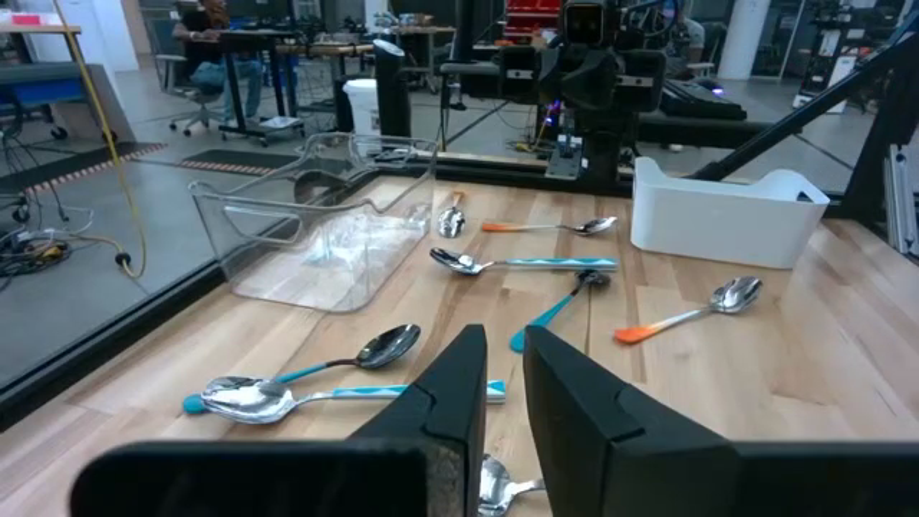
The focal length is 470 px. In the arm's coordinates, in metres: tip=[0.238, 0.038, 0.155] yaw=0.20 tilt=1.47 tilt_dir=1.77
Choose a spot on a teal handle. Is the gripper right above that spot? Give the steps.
Teal handle: pixel (560, 306)
Spot straight below the gripper: below the image
Error right in the image ~ 0.081 m
Error up in the image ~ 0.282 m
Image right, in the arm's axes = (cos(yaw), sin(yaw)) = (cos(0.20), sin(0.20)) = (0.980, 0.199)
Image up, in the arm's axes = (-sin(yaw), cos(yaw)) = (-0.199, 0.980)
Move = error right * image right + error up * image up = 0.081 * (0.980, 0.199) + 0.282 * (-0.199, 0.980) = (0.023, 0.292) m
New position = tip + move = (0.238, 0.038) + (0.023, 0.292) = (0.261, 0.330) m
Distance to move = sqrt(0.023**2 + 0.292**2) = 0.293 m
Lined up (within 0.02 m)? 0.293 >= 0.02, so no
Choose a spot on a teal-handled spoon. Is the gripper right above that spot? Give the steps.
Teal-handled spoon: pixel (388, 346)
Spot straight below the gripper: below the image
Error right in the image ~ -0.066 m
Error up in the image ~ 0.206 m
Image right, in the arm's axes = (cos(yaw), sin(yaw)) = (cos(0.20), sin(0.20)) = (0.980, 0.199)
Image up, in the arm's axes = (-sin(yaw), cos(yaw)) = (-0.199, 0.980)
Move = error right * image right + error up * image up = -0.066 * (0.980, 0.199) + 0.206 * (-0.199, 0.980) = (-0.106, 0.189) m
New position = tip + move = (0.238, 0.038) + (-0.106, 0.189) = (0.132, 0.227) m
Distance to move = sqrt((-0.106)**2 + 0.189**2) = 0.217 m
Lined up (within 0.02 m)? 0.217 >= 0.02, so no
